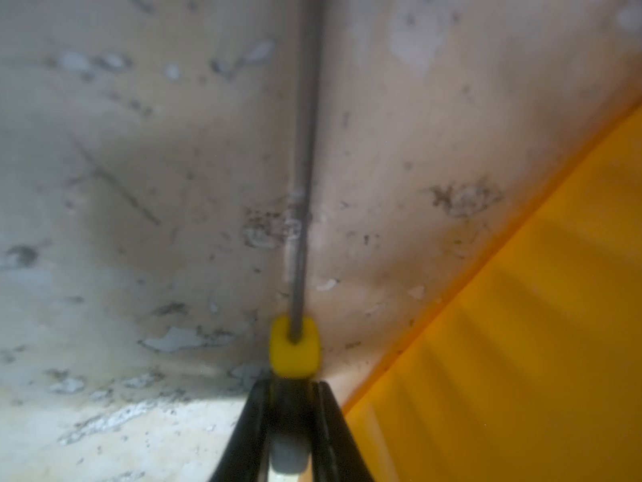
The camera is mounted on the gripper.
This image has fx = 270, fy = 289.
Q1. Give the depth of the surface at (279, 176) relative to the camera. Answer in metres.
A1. 0.054 metres

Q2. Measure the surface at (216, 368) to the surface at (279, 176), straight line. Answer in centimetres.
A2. 5.8 centimetres

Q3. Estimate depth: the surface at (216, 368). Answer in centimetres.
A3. 7.8 centimetres

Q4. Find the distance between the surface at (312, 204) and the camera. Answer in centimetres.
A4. 6.0 centimetres

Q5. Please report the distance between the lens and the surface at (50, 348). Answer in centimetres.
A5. 5.6 centimetres

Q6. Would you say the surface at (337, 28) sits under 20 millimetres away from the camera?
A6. no

